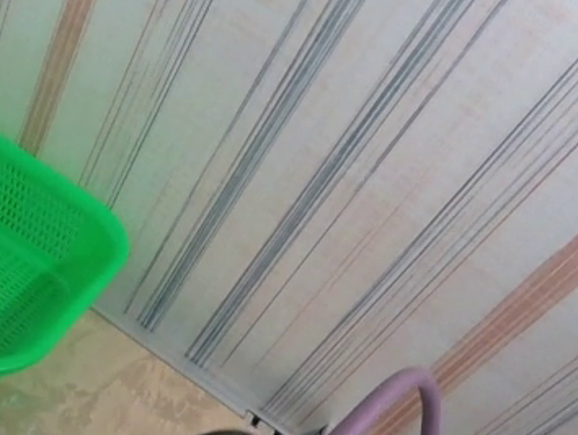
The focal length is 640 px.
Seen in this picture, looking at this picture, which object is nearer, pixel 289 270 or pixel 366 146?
pixel 366 146

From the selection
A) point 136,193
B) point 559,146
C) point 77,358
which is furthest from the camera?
point 136,193

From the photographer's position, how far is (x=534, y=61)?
0.543 m

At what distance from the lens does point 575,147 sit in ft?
1.841

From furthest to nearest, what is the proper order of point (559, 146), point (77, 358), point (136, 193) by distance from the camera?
1. point (136, 193)
2. point (77, 358)
3. point (559, 146)

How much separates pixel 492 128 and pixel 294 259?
0.232m

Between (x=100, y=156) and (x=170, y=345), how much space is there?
251 millimetres

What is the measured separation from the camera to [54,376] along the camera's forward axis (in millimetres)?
606

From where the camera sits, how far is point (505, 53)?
54.6cm

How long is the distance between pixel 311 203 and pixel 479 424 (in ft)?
1.006

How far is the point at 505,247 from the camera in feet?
2.012

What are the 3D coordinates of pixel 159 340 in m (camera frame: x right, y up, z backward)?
(-0.161, -0.153, -0.773)

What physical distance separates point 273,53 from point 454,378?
1.259 feet

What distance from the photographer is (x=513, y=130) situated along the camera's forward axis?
56.8 cm

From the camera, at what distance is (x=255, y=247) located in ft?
2.261

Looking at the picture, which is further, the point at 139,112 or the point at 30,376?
the point at 139,112

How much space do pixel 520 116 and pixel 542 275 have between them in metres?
0.153

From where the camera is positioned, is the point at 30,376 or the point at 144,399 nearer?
the point at 30,376

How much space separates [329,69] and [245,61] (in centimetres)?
7.9

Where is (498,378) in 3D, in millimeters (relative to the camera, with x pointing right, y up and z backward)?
(215, -167, -672)

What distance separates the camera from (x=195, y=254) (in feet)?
2.341

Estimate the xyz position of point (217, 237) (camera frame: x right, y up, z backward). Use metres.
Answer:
(-0.079, -0.023, -0.697)

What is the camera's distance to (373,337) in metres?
0.694
